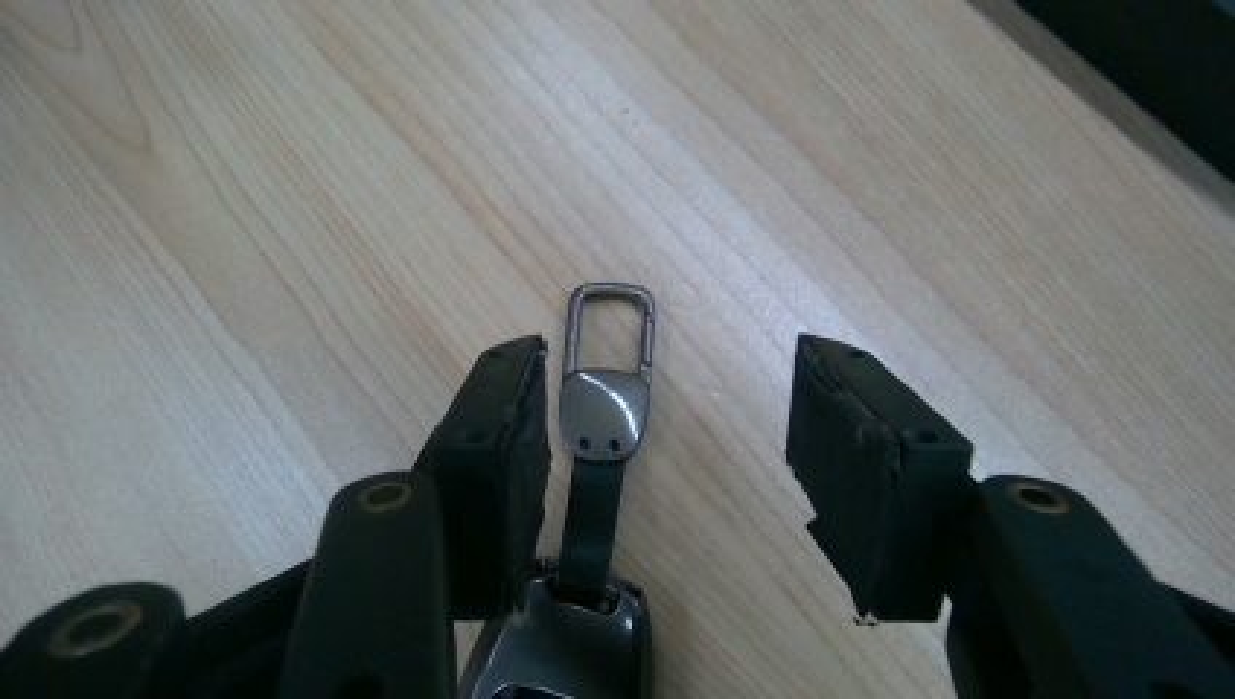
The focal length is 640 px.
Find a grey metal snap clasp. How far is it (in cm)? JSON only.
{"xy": [607, 394], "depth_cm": 14.5}
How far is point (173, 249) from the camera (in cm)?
16.6
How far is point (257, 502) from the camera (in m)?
0.155
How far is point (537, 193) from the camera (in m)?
0.163
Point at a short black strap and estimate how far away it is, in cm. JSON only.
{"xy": [592, 502], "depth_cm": 13.9}
